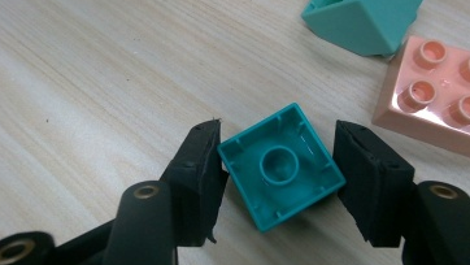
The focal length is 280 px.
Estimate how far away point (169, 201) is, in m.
0.063
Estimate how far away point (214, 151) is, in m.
0.085
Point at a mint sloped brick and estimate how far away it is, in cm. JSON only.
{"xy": [361, 7], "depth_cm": 10.0}
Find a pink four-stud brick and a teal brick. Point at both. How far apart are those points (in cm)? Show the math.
Pink four-stud brick: at (449, 98), depth: about 9.6 cm
Teal brick: at (281, 166), depth: about 9.0 cm
Difference across the image: about 6.3 cm
Depth difference = 9.6 - 9.0 = 0.6 cm
Total distance = sqrt(difference across the image^2 + depth difference^2) = sqrt(6.3^2 + 0.6^2) = 6.3 cm
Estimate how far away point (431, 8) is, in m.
0.129
